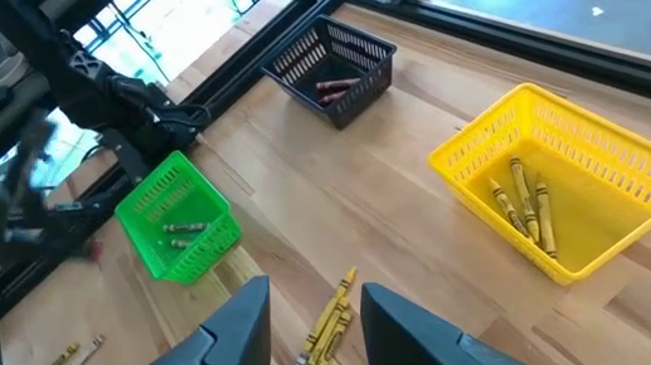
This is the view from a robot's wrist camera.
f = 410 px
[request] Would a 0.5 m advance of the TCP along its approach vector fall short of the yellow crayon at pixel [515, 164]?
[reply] No
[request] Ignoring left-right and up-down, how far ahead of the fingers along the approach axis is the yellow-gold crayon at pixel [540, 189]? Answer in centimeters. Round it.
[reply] 25 cm
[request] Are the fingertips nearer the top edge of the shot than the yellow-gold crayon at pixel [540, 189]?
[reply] No
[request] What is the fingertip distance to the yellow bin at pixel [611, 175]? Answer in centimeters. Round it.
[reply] 34 cm
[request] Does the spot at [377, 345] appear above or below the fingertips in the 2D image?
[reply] Below
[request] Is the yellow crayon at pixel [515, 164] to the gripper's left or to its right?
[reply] Right
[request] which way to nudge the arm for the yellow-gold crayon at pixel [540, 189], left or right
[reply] Right
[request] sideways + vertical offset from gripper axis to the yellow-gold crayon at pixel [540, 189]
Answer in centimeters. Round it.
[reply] Right 21 cm, down 4 cm
